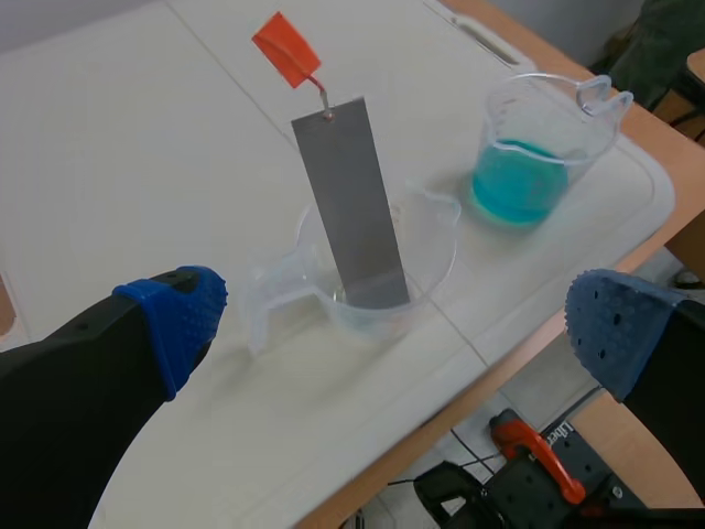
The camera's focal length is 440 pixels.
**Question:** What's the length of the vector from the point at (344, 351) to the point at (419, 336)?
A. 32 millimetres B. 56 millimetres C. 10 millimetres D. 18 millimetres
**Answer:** B.

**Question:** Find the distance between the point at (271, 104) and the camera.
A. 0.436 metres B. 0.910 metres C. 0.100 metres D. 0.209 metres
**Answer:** A.

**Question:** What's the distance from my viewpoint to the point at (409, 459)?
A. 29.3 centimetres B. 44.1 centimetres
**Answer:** A.

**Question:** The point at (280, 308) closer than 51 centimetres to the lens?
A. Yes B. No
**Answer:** A.

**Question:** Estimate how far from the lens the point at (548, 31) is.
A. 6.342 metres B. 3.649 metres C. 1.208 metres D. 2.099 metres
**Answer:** C.

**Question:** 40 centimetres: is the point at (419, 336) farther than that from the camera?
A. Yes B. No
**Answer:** B.

